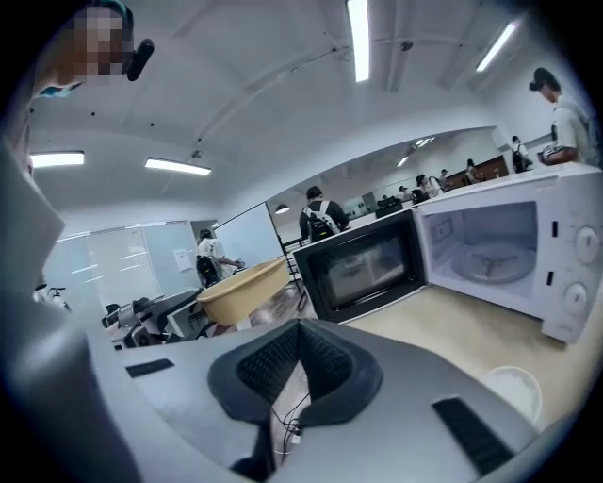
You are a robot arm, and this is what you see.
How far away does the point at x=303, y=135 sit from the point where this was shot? 2.59 m.
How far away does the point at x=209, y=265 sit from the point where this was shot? 1.65 m.
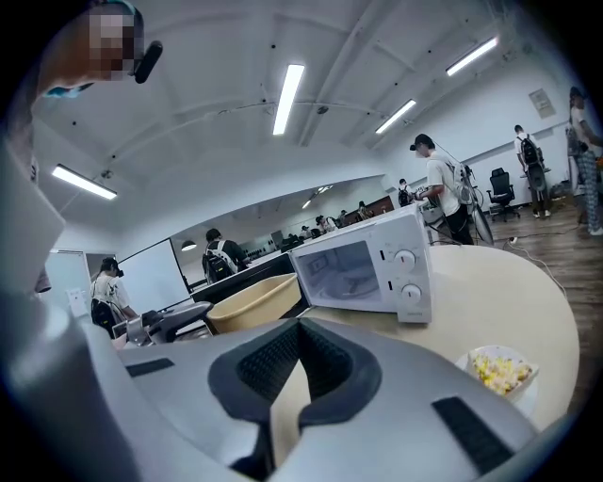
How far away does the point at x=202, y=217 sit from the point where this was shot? 2.58 m.
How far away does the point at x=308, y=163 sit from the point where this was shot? 3.31 m.
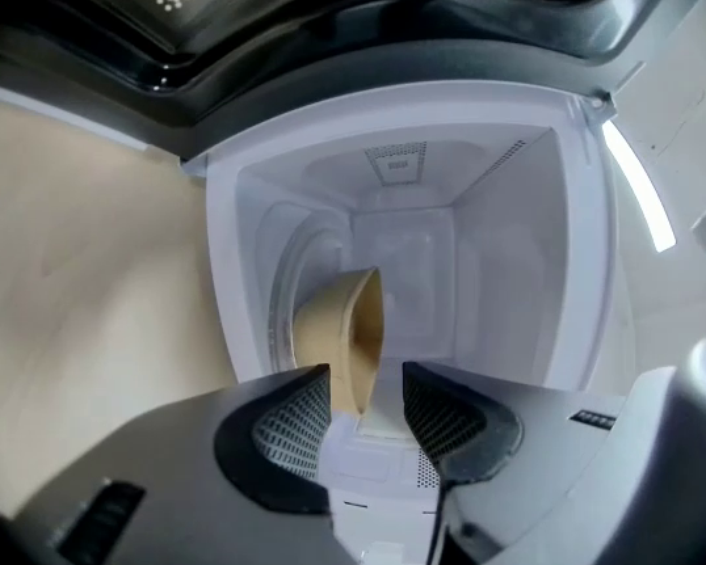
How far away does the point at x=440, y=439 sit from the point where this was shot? 0.07 m.
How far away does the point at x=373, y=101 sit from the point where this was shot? 0.07 m.
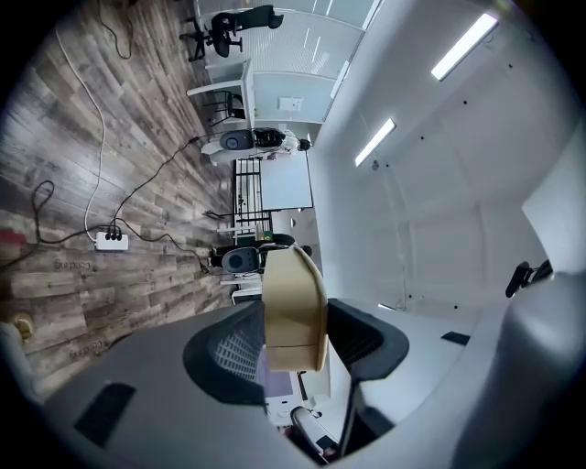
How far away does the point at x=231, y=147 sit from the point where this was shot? 1.54 m.
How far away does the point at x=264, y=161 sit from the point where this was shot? 2.26 m.
